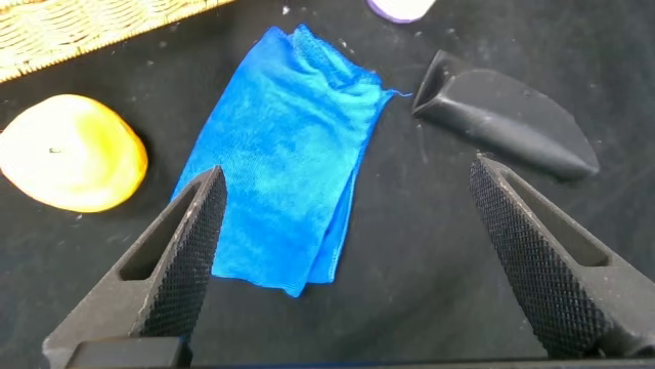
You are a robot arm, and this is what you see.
So how far is the yellow pear-shaped fruit at (72, 152) from the folded blue cloth at (287, 154)?

12.2 cm

Tell me how wide the black case at (507, 113) is.

6.6 cm

Length of the black case at (507, 113) (longest side)?

17.2 cm

Determine whether the folded blue cloth at (287, 154) or the black case at (507, 113) is closer to the camera.

the folded blue cloth

